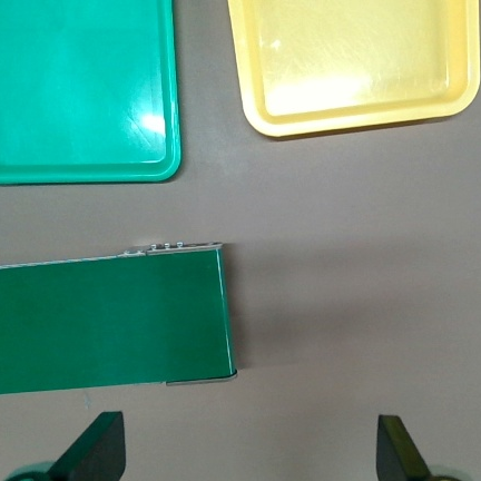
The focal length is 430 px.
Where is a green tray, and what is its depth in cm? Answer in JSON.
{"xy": [59, 90], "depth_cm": 49.7}
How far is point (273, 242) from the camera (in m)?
0.535
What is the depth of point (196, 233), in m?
0.533
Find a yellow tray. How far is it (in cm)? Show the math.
Pixel: (359, 57)
Edge pixels: (238, 69), (479, 69)
Span in the image = 479 - 238 = 241 px
Physical span ≈ 26.6 cm
Depth = focal length * physical span / span in the image = 430 * 26.6 / 241 = 47.5 cm
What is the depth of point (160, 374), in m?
0.495
